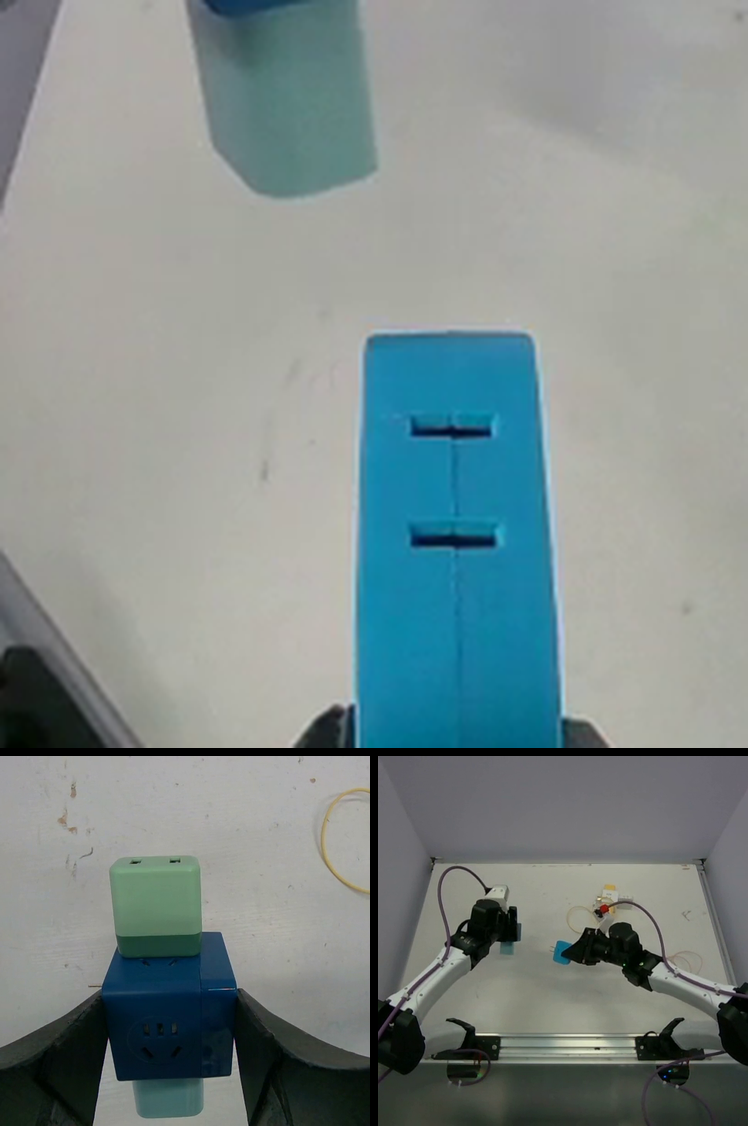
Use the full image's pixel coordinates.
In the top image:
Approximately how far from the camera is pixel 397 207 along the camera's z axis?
43.8 centimetres

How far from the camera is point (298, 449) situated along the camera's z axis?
45.8 centimetres

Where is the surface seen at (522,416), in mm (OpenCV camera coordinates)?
(14, 4, 132)

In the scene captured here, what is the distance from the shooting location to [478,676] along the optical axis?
0.115 m

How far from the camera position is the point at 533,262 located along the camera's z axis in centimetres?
38.7

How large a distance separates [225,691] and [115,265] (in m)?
0.187

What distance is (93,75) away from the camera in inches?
24.30

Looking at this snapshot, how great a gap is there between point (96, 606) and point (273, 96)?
309mm

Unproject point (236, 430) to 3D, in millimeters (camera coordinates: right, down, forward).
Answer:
(-46, 20, 489)

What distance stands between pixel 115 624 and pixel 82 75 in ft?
0.770

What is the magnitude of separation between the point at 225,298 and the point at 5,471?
0.177 m

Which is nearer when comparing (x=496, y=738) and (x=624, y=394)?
(x=496, y=738)

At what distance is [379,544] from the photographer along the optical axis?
12.3 cm

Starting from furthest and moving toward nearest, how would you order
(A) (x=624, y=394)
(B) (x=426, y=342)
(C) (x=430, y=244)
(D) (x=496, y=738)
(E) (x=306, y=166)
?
1. (C) (x=430, y=244)
2. (A) (x=624, y=394)
3. (E) (x=306, y=166)
4. (B) (x=426, y=342)
5. (D) (x=496, y=738)

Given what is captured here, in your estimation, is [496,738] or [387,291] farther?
[387,291]

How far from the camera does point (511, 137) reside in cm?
40.3

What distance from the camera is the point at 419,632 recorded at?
4.63 inches
